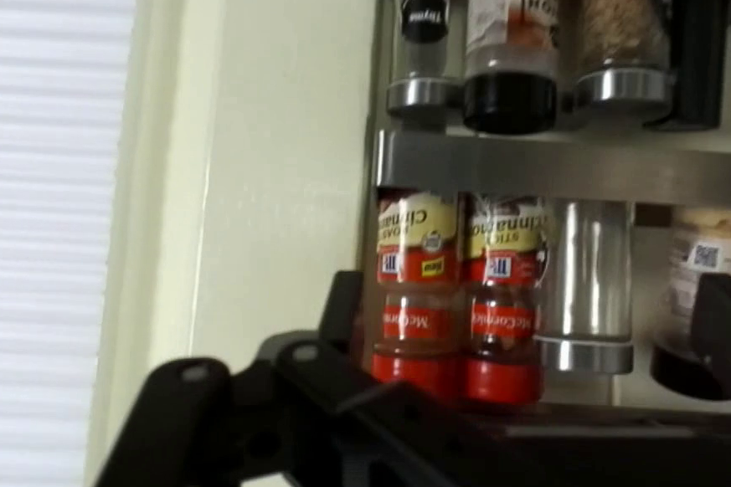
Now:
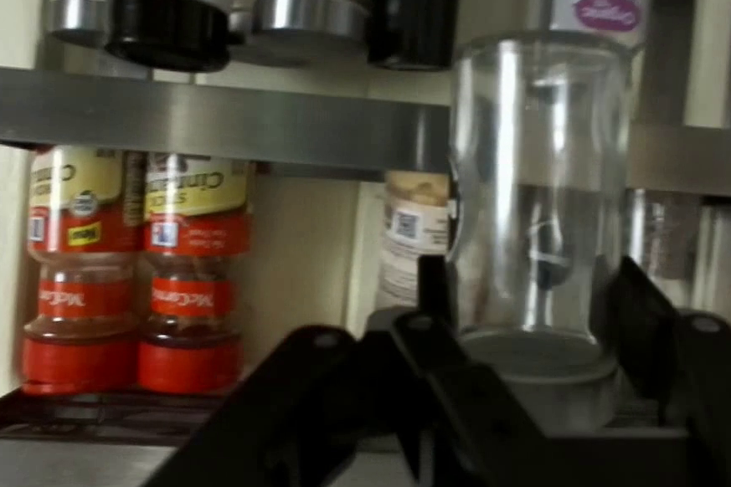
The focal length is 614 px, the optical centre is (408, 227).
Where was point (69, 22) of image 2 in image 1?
[409, 99]
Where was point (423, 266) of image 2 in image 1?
moved
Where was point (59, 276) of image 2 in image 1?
[404, 303]
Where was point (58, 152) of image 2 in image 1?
[404, 201]
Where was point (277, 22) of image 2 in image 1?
[604, 94]
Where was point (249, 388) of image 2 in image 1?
on the gripper
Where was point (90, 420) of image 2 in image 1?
hidden
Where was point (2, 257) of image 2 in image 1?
hidden
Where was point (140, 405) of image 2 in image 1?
[466, 414]
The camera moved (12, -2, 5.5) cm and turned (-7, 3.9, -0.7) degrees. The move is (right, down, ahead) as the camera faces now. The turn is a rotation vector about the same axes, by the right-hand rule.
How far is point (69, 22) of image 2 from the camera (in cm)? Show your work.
In image 1: (409, 99)
Lens distortion: small
With the camera's turn undone = (409, 99) rotated by (7, -3.9, 0.7) degrees = (369, 18)
Disparity in x = 369 - 69 = 300 px
Pixels from centre = 369 - 408 = -39 px
Depth = (focal length * move right - pixels from centre * move ahead) / disparity = (614 * 12 - (-39) * 5.5) / 300 = (7368 - (-214.5)) / 300 = 7582.5 / 300 = 25.3 cm
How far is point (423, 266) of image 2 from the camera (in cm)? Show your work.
In image 1: it moved, so can't triangulate
Depth ~ 15.6 cm
